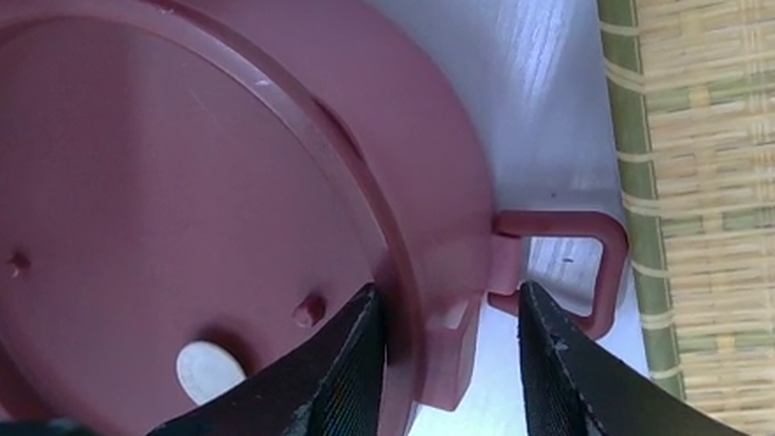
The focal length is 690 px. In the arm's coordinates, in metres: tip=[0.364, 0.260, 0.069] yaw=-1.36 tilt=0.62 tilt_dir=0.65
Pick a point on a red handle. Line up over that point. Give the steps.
Red handle: at (514, 224)
Spot straight below the gripper: (497, 227)
Error right in the image ≈ 0.003 m
Error up in the image ≈ -0.002 m
Image right, in the arm's axes = (cos(yaw), sin(yaw)) = (cos(-1.36), sin(-1.36)) = (0.209, -0.978)
Image up, in the arm's axes = (-sin(yaw), cos(yaw)) = (0.978, 0.209)
Move = error right * image right + error up * image up = 0.003 * (0.209, -0.978) + (-0.002) * (0.978, 0.209) = (-0.001, -0.003) m
Goal = tip + move = (0.364, 0.260) + (-0.001, -0.003) = (0.363, 0.257) m
Length of the move = sqrt((-0.001)^2 + (-0.003)^2) = 0.003 m
Already lined up (within 0.02 m)? 0.003 < 0.02, so yes
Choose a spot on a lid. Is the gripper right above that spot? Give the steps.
Lid: at (178, 211)
Spot straight below the gripper: (497, 227)
Error right in the image ≈ -0.069 m
Error up in the image ≈ 0.010 m
Image right, in the arm's axes = (cos(yaw), sin(yaw)) = (cos(-1.36), sin(-1.36)) = (0.209, -0.978)
Image up, in the arm's axes = (-sin(yaw), cos(yaw)) = (0.978, 0.209)
Move = error right * image right + error up * image up = -0.069 * (0.209, -0.978) + 0.010 * (0.978, 0.209) = (-0.005, 0.070) m
Goal = tip + move = (0.364, 0.260) + (-0.005, 0.070) = (0.359, 0.330) m
Length of the move = sqrt((-0.005)^2 + 0.070^2) = 0.070 m
Lined up (within 0.02 m)? 0.070 >= 0.02, so no
